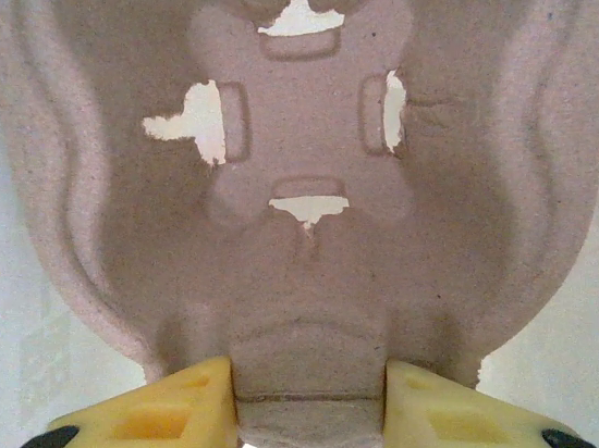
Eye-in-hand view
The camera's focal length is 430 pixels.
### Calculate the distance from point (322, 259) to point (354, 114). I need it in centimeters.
approx. 3.7 cm

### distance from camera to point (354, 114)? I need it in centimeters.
approx. 10.6 cm

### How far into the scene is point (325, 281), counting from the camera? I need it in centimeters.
approx. 9.4 cm

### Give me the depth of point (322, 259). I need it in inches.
approx. 3.9 in

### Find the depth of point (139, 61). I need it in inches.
approx. 3.6 in

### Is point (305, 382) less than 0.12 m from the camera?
yes

